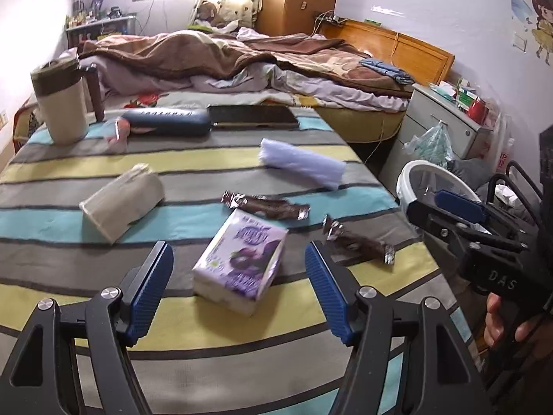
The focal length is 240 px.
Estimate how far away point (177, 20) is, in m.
2.203
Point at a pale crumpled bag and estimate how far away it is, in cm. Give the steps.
Location: (300, 164)
Edge pixels: (259, 151), (342, 177)
Apparent size = √((342 − 259)² + (177 − 151)²) = 87 px
Actual size ≈ 11.0 cm
Depth = focal length × actual size ÷ apparent size = 240 × 11.0 ÷ 87 = 30.3 cm
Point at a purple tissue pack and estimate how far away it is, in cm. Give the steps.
Location: (241, 261)
Edge pixels: (207, 245), (275, 276)
Apparent size = √((275 − 207)² + (276 − 245)²) = 75 px
Actual size ≈ 5.3 cm
Depth = focal length × actual size ÷ apparent size = 240 × 5.3 ÷ 75 = 17.0 cm
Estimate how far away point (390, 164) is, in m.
1.055
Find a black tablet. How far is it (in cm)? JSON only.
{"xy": [252, 114], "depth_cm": 41.0}
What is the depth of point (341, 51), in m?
1.296
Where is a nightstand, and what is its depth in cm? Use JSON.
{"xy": [438, 119], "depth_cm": 73.6}
